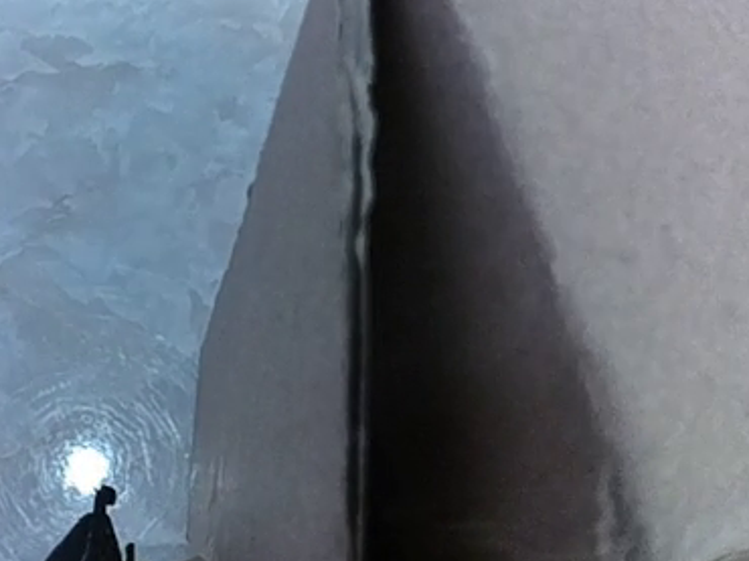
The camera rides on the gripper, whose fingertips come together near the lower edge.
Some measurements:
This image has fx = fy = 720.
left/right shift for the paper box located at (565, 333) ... Right: 19 millimeters
